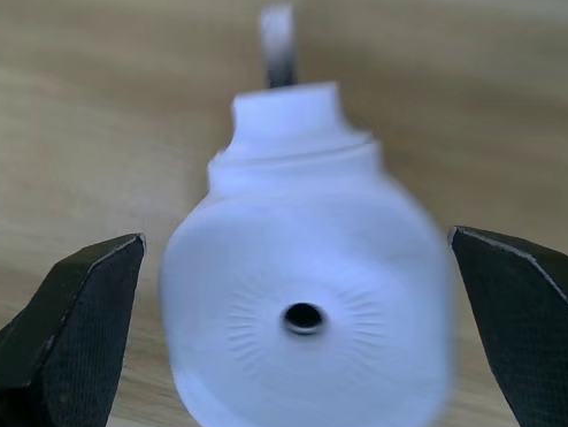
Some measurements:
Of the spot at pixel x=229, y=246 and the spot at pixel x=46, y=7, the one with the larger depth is the spot at pixel x=46, y=7.
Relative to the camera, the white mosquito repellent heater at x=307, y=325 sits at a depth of 8.6cm.
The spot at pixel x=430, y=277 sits 8.1cm from the camera.
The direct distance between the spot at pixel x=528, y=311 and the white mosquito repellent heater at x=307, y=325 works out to 3.8cm.
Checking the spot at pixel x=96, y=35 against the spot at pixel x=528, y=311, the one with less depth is the spot at pixel x=528, y=311.
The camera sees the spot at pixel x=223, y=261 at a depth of 8.3cm.
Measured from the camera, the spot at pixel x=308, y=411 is 8.5cm away.
